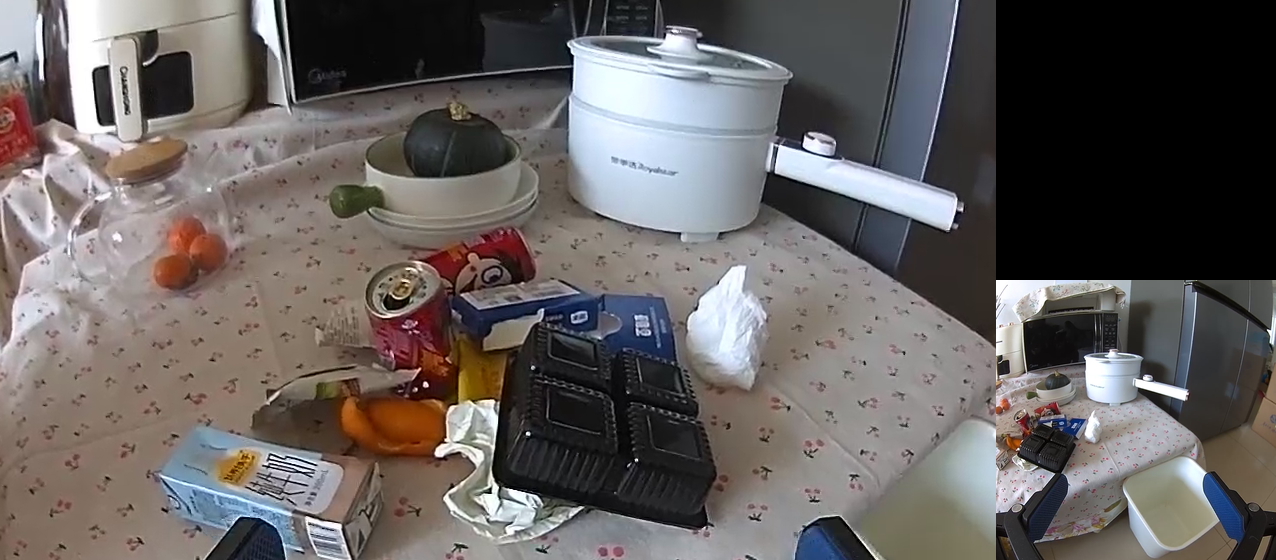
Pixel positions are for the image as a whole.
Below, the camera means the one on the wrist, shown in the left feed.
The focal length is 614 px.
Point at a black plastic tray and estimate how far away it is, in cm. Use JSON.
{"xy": [608, 438], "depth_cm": 28.8}
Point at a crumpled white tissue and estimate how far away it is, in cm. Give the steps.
Pixel: (728, 328)
Edges: (727, 272), (727, 388)
Size in the image = 388 − 272 = 116 px
Actual size ≈ 7.9 cm
Depth = focal length × actual size / size in the image = 614 × 7.9 / 116 = 41.8 cm
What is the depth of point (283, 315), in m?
0.470
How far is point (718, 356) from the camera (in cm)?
39.2
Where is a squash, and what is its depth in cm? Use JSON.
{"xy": [458, 163], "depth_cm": 53.7}
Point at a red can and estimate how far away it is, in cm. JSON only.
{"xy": [410, 328], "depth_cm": 35.2}
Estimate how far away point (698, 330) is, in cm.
41.7
